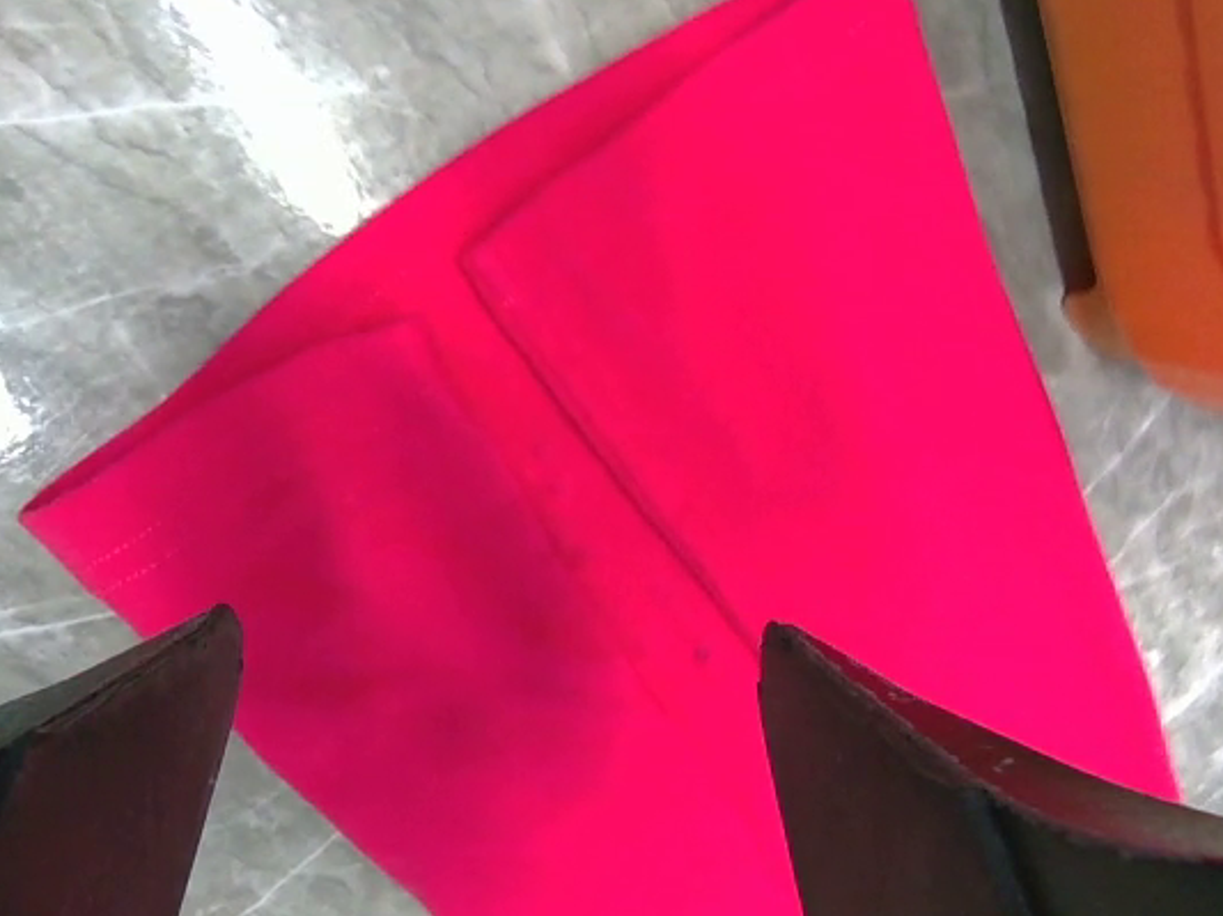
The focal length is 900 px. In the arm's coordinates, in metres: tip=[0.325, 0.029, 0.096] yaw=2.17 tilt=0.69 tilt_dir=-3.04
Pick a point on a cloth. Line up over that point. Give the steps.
Cloth: pixel (671, 377)
Where the gripper would land: (393, 514)
Offset right in the picture ~ 0.073 m
Offset up in the picture ~ 0.031 m
Picture right, in the arm's axes = (cos(yaw), sin(yaw)) = (cos(2.17), sin(2.17)) = (-0.564, 0.826)
Picture up, in the arm's axes = (-sin(yaw), cos(yaw)) = (-0.826, -0.564)
Move = offset right * picture right + offset up * picture up = 0.073 * (-0.564, 0.826) + 0.031 * (-0.826, -0.564) = (-0.067, 0.043) m
New position = tip + move = (0.325, 0.029) + (-0.067, 0.043) = (0.258, 0.072) m
Length of the move = sqrt((-0.067)**2 + 0.043**2) = 0.080 m
Lined up to begin with (within 0.02 m)? 0.080 >= 0.02, so no
